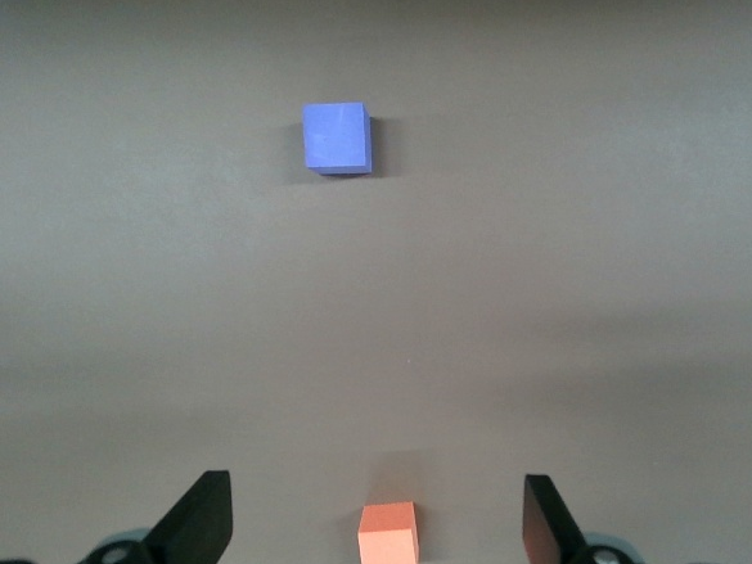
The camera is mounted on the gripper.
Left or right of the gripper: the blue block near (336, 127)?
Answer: left
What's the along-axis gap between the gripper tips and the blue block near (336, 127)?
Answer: 34.4 cm
